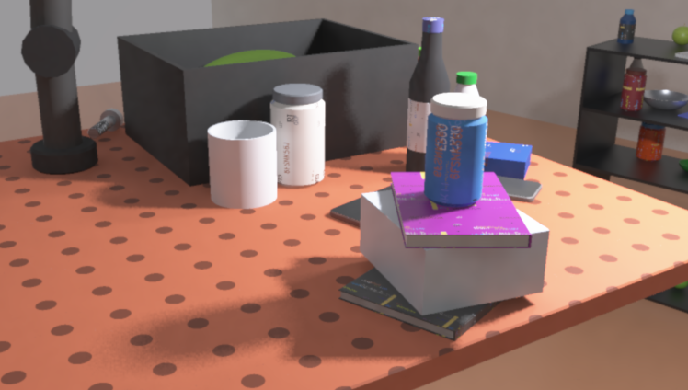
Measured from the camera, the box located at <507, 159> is 120 centimeters away.
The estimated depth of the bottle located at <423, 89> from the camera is 116 centimeters.
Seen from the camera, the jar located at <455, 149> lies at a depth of 81 centimeters.
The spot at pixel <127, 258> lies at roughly 94 centimeters from the camera.
